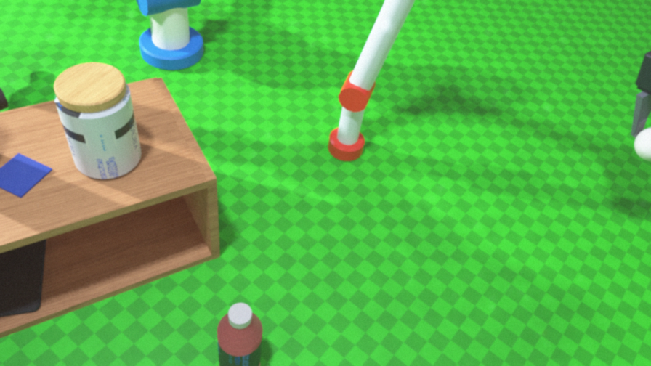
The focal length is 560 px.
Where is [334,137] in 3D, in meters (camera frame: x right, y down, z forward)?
(0.018, -0.091, 1.117)

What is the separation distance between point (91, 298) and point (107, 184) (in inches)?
8.08

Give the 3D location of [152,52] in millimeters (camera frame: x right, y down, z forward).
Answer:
(-378, -286, 1224)

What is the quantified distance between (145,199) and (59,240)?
0.848 feet

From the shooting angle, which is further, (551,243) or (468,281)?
(551,243)

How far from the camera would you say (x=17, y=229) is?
0.700 meters

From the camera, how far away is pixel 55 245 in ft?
2.971

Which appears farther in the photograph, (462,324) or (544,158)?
(544,158)

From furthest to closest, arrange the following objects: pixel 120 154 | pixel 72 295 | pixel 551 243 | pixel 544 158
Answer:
pixel 544 158 → pixel 551 243 → pixel 72 295 → pixel 120 154

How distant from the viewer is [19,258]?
873 millimetres

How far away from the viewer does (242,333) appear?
723 millimetres

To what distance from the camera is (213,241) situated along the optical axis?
0.903m

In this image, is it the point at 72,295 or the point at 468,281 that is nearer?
the point at 72,295

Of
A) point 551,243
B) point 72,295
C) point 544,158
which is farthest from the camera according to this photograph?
point 544,158

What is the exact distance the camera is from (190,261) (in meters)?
0.917

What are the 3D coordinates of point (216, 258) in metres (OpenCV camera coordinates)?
(-0.184, 0.127, 0.942)

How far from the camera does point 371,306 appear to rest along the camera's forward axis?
0.918m

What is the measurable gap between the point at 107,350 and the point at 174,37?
2.261 feet

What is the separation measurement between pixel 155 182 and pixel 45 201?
140 mm

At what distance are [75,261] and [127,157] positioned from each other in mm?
246

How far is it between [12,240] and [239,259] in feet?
1.169

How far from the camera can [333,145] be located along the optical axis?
1.107m

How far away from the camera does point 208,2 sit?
56.63 inches
